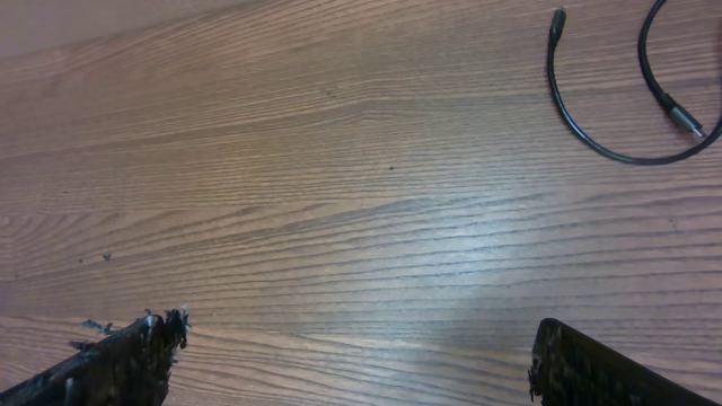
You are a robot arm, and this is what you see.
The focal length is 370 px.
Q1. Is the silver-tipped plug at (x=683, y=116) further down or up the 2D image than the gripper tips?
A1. Up.

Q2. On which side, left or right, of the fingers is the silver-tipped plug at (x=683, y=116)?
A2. Right.

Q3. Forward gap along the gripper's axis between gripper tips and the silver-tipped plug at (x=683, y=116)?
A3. 201 millimetres.

